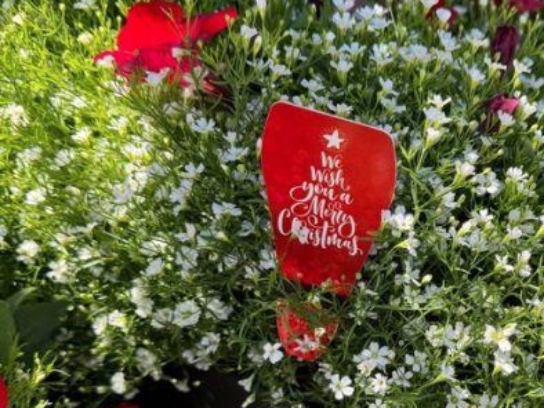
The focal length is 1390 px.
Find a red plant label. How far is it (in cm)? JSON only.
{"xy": [325, 192], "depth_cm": 82.4}
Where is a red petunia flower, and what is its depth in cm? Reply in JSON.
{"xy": [164, 42], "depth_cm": 87.1}
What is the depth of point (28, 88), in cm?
90.7
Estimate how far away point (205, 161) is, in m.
0.860
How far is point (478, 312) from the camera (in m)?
0.835
